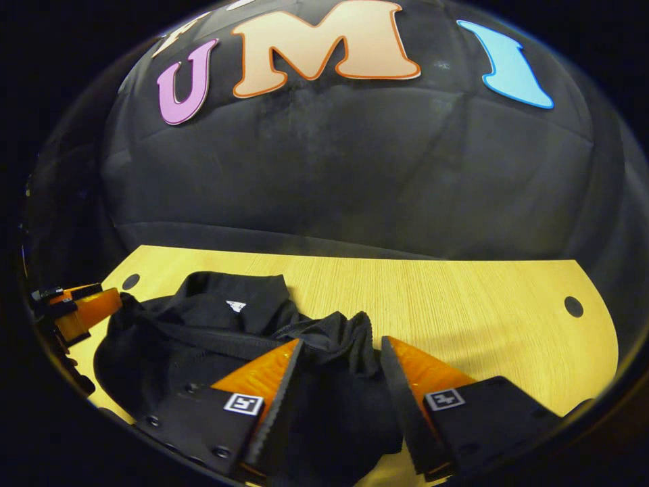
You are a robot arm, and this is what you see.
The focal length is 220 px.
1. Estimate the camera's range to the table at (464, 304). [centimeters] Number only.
22.8
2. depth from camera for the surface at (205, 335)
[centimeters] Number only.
18.5
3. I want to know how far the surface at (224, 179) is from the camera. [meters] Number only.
0.455
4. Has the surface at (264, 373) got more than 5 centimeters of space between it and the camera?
Yes.
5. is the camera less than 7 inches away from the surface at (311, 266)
No.
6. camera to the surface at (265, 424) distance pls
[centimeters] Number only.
5.0
